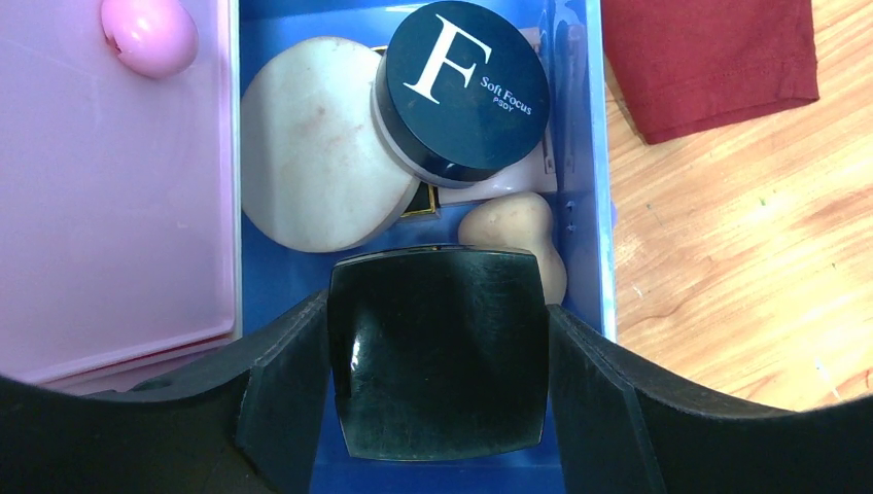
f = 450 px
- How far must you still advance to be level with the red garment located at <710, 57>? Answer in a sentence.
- The fingertips would draw even with the red garment located at <710, 57> after a forward move of 175 millimeters.
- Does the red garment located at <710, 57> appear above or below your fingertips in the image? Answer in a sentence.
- In the image, the red garment located at <710, 57> is above the fingertips.
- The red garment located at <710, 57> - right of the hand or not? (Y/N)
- Y
